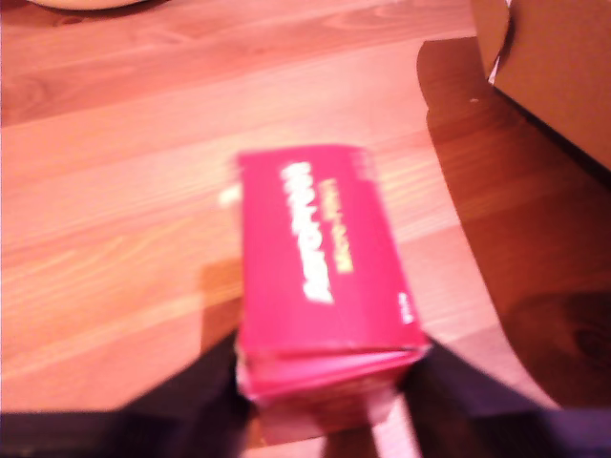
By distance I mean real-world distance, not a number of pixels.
How far does point (x=481, y=125) sit from point (x=540, y=304)?

10.5 centimetres

Estimate the camera's range to point (x=540, y=304).

17.0 centimetres

is the camera less than 10 centimetres away from point (x=576, y=350)

No

Out of point (x=596, y=369) and point (x=343, y=301), which one is the farther away?

Point (x=596, y=369)

I need to know: is point (x=577, y=141) over 8.5 centimetres from the camera?

Yes

